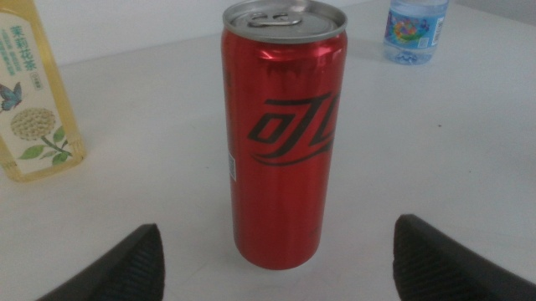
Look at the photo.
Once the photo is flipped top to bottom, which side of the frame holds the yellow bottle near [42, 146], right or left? left
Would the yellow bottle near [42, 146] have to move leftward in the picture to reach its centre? no
